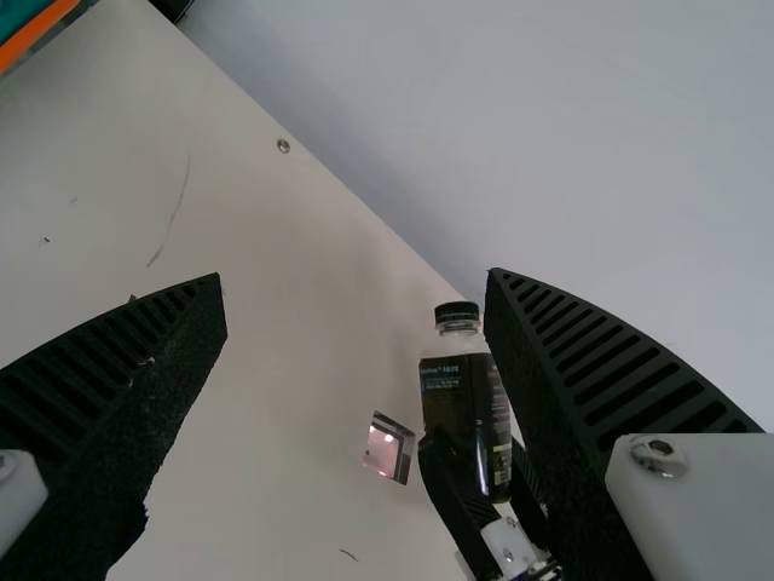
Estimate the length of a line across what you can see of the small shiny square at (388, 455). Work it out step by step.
Real size ≈ 5.2 cm
Edges: (384, 476), (395, 421)
Size in pixels = √((395 - 384)² + (476 - 421)²) = 56 px
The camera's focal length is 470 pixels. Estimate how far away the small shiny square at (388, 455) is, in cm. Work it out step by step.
Depth = focal length × real size / size in pixels = 470 × 5.2 / 56 = 43.6 cm
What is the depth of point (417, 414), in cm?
50.0
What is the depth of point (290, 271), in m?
0.43
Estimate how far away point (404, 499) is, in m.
0.45
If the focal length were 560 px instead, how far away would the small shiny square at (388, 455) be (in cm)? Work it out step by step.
Depth = focal length × real size / size in pixels = 560 × 5.2 / 56 = 52.0 cm
